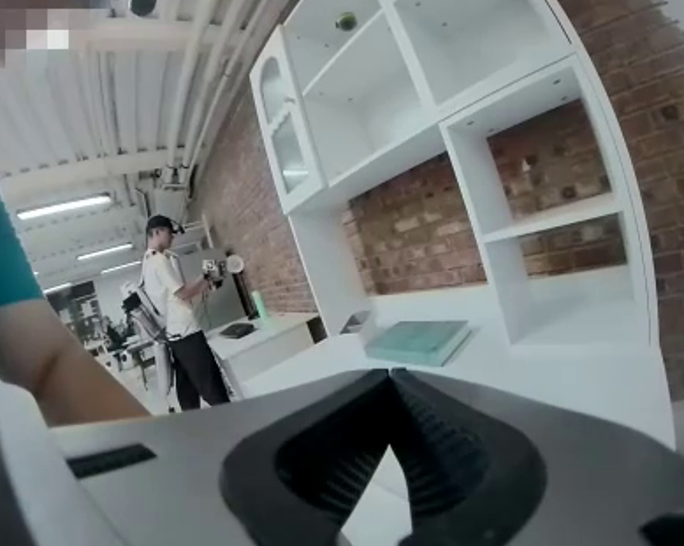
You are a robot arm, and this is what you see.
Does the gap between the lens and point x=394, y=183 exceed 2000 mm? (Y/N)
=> N
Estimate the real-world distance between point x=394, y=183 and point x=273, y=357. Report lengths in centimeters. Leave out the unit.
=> 114.2
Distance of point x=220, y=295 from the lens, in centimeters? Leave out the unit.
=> 278.3
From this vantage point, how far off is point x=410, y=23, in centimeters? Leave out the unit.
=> 44.3
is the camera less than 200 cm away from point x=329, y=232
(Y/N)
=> Y
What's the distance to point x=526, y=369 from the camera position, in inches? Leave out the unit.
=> 16.5
